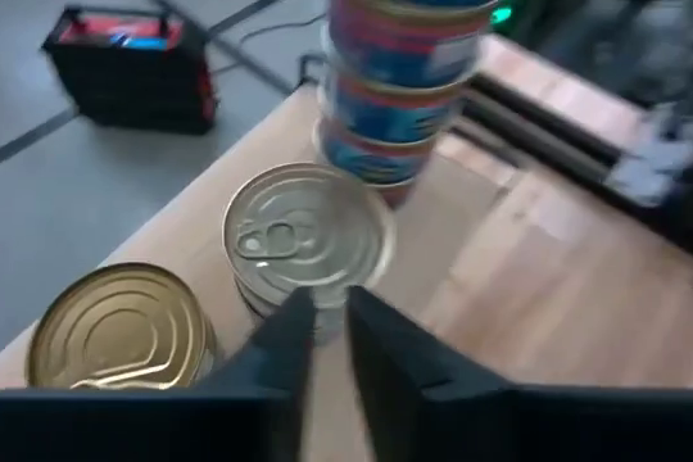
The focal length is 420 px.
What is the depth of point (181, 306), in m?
0.211
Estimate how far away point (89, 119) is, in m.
1.662
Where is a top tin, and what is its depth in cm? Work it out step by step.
Pixel: (119, 335)
Edge pixels: (39, 325), (210, 327)
Apparent size = √((210 - 39)² + (327 - 325)²) = 171 px
True size ≈ 8.4 cm
Depth = focal length × true size / apparent size = 420 × 8.4 / 171 = 20.6 cm
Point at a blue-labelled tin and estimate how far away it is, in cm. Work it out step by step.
Pixel: (390, 114)
Edge pixels: (324, 97), (456, 111)
Apparent size = √((456 - 324)² + (111 - 97)²) = 133 px
True size ≈ 7.5 cm
Depth = focal length × true size / apparent size = 420 × 7.5 / 133 = 23.7 cm
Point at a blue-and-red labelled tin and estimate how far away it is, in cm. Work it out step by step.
Pixel: (404, 49)
Edge pixels: (333, 44), (479, 44)
Apparent size = 479 - 333 = 146 px
True size ≈ 6.9 cm
Depth = focal length × true size / apparent size = 420 × 6.9 / 146 = 19.8 cm
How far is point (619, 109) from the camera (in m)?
0.566
